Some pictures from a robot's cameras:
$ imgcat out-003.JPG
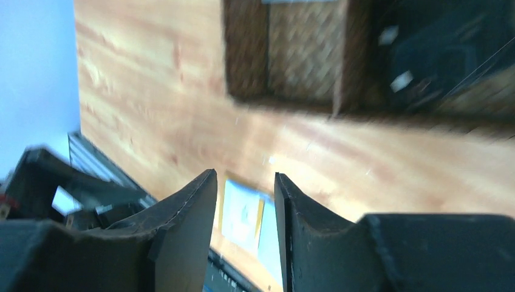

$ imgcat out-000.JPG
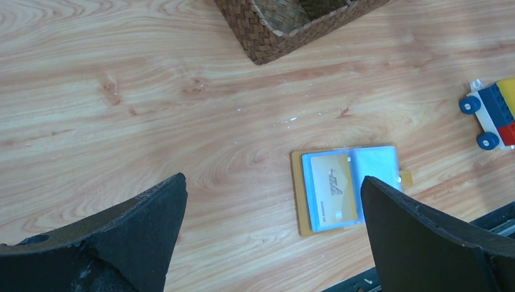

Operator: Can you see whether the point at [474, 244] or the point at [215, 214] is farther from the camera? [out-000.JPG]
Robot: The point at [215, 214].
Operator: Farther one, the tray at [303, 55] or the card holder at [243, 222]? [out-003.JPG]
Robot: The card holder.
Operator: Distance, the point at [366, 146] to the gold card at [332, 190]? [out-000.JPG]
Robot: 84mm.
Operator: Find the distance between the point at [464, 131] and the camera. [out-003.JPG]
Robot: 148mm.
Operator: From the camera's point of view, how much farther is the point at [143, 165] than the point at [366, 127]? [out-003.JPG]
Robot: 259mm.
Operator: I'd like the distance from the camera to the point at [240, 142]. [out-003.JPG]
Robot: 353mm.
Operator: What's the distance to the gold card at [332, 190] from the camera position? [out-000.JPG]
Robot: 377mm.
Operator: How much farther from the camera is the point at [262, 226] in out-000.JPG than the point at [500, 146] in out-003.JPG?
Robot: 157mm.
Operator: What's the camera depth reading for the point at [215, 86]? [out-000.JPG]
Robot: 369mm.
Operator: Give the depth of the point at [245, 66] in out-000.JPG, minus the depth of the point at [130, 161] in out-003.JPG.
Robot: -155mm.
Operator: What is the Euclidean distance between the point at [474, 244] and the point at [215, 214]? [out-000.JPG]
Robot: 298mm.
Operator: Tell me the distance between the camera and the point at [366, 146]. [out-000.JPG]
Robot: 410mm.
